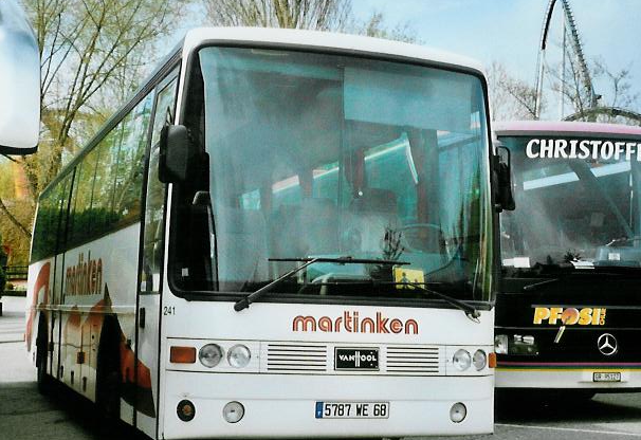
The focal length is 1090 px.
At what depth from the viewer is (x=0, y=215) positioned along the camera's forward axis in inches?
1769

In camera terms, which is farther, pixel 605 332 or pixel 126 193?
pixel 605 332

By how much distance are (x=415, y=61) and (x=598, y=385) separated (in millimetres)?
4523

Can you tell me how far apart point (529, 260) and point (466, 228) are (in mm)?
3418

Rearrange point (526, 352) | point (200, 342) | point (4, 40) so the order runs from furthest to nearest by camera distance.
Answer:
point (526, 352) → point (200, 342) → point (4, 40)

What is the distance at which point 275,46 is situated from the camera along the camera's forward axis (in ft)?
23.5

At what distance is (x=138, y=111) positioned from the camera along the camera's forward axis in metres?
9.02

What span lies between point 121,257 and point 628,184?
17.9 feet

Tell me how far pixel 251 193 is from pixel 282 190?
0.66 ft

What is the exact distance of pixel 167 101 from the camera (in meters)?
7.59

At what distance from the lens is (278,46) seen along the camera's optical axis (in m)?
7.18

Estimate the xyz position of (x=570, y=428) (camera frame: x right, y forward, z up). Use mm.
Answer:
(2417, 10533, -2018)

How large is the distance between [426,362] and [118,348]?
2487 mm

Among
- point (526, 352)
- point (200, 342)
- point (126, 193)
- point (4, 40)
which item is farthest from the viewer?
point (526, 352)

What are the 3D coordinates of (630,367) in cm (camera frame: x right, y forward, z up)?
(301, 1059, -143)

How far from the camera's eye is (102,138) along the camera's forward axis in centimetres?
1114

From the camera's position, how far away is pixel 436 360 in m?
7.11

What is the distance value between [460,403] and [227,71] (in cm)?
264

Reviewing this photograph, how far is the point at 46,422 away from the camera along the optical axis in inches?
444

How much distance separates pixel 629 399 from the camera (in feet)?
45.1

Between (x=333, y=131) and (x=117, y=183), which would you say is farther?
(x=117, y=183)

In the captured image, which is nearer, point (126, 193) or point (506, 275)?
point (126, 193)

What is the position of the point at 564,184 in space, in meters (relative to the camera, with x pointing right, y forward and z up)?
(2.46, 10.99, 0.36)
